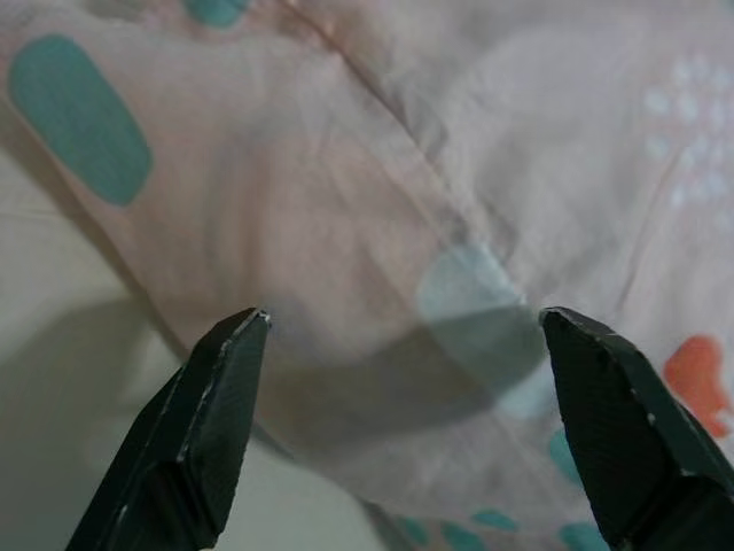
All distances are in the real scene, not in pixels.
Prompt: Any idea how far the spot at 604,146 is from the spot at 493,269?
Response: roughly 4.9 centimeters

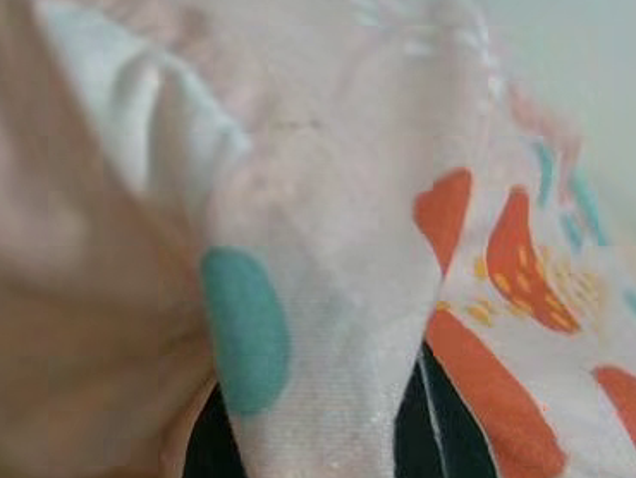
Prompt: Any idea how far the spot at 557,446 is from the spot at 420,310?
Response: roughly 5.4 centimeters

